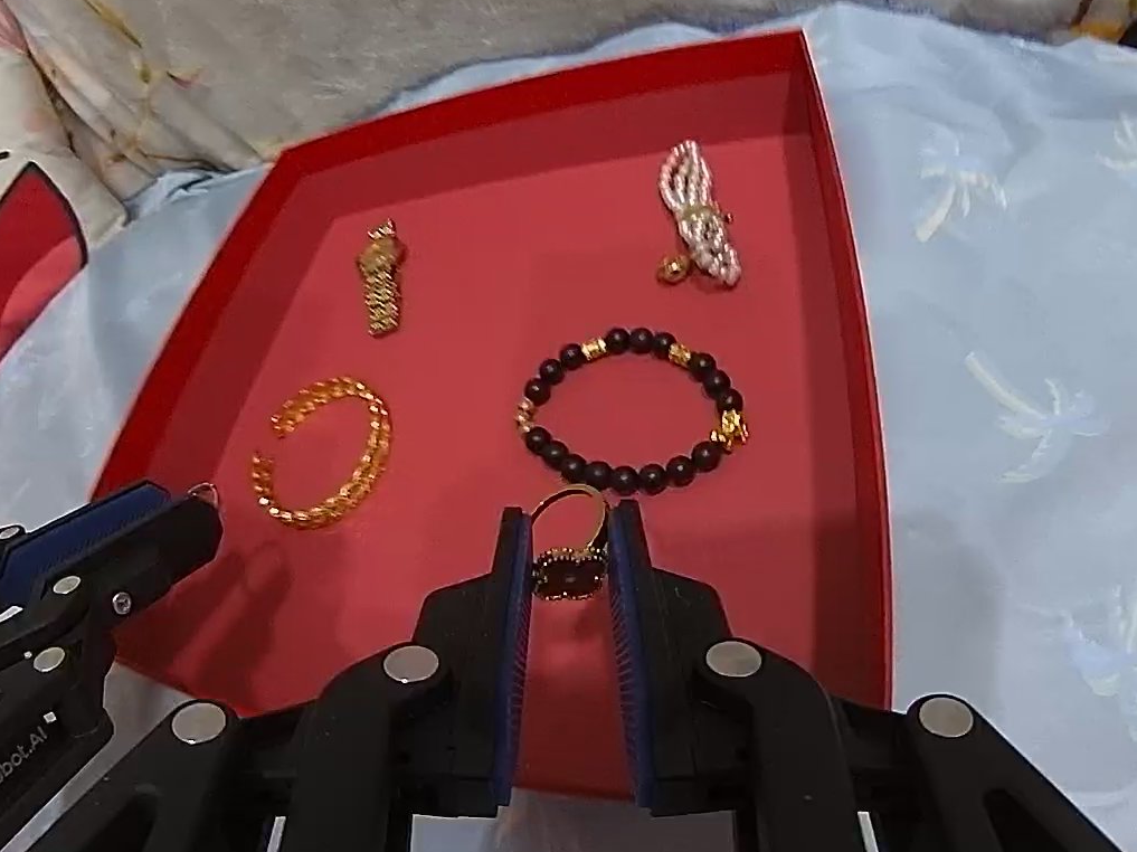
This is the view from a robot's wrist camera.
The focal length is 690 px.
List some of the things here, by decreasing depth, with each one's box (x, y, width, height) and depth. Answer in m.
red tray: [100, 34, 790, 761]; 0.287 m
gold jewelry: [357, 219, 50, 118]; 0.284 m
gold jewelry: [252, 377, 139, 152]; 0.224 m
black bead bracelet: [517, 326, 231, 169]; 0.187 m

